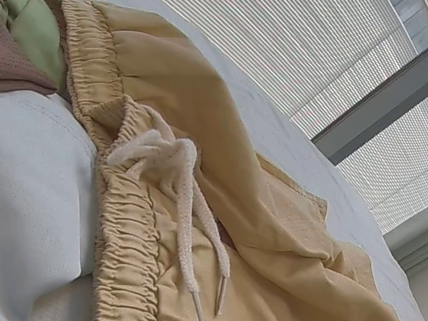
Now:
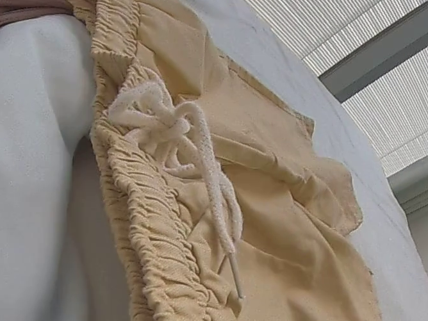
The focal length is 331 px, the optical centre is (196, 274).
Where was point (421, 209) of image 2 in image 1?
[417, 266]
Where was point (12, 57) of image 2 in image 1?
out of view
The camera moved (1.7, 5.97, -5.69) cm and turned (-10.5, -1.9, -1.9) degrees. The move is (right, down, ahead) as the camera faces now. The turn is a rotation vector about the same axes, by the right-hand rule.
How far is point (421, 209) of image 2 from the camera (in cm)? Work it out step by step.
In image 1: (417, 266)
Lens distortion: too large to triangulate
Depth ~ 165.8 cm
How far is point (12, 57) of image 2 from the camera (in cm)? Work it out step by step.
In image 1: out of view, so can't triangulate
Depth ~ 12.3 cm
